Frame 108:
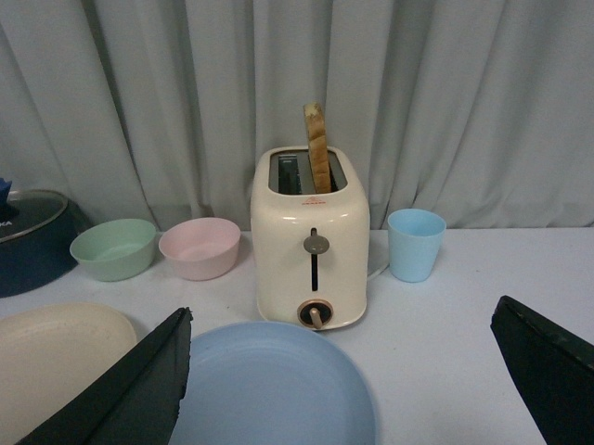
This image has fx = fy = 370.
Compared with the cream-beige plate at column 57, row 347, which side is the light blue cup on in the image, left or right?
Right
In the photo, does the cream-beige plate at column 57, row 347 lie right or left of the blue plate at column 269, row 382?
Left
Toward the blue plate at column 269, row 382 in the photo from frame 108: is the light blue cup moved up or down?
Down
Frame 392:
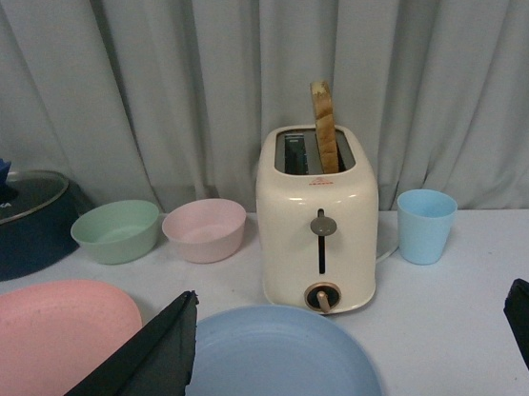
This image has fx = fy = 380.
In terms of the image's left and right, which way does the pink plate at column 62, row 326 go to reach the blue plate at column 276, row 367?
Right
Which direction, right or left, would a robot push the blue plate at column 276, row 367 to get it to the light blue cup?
Right
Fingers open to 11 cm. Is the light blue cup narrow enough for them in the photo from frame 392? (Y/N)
Y
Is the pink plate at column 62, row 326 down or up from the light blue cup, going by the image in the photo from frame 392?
Down
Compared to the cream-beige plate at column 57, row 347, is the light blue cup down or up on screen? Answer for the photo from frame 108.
Up
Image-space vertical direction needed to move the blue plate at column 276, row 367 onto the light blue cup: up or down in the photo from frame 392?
Up
